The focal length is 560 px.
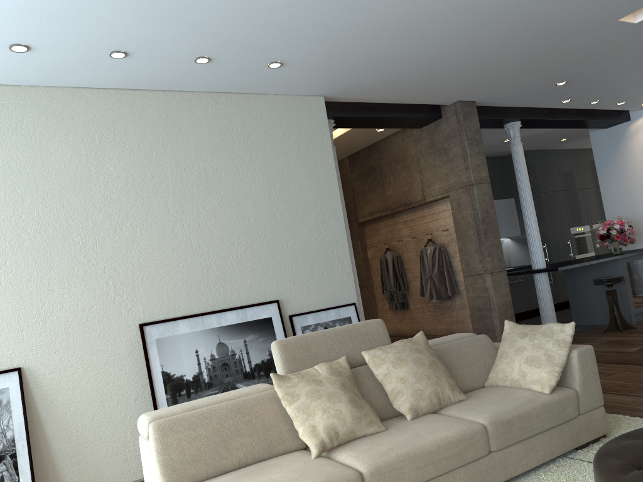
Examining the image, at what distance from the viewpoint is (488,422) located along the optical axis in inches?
116

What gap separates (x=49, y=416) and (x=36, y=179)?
168 centimetres

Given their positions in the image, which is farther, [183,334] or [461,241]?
[461,241]

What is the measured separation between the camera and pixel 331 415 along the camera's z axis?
2.88 metres

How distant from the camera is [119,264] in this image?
4.23 m

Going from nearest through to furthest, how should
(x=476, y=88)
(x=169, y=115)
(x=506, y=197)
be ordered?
(x=169, y=115) < (x=476, y=88) < (x=506, y=197)

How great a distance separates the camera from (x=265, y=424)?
2.91m

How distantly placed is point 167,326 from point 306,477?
2.19m

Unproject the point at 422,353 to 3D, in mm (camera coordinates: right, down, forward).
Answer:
(618, 683, 3391)

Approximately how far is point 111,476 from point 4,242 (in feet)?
5.98

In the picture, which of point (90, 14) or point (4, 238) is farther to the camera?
point (4, 238)

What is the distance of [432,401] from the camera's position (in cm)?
323

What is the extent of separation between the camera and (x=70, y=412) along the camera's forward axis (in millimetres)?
3928

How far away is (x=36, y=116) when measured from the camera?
4.09 meters

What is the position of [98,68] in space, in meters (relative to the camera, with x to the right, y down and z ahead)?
(-1.60, -1.24, 3.99)

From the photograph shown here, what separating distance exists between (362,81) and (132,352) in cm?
309

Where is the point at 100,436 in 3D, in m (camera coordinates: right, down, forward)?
(-1.59, 1.41, 4.00)

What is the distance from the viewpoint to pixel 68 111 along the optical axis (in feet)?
13.8

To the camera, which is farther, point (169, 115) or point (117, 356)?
point (169, 115)

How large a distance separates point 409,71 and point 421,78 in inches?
12.0

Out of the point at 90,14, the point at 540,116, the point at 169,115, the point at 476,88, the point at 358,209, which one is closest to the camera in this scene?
the point at 90,14

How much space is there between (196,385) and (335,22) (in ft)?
9.39

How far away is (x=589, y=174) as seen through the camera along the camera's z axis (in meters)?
11.1
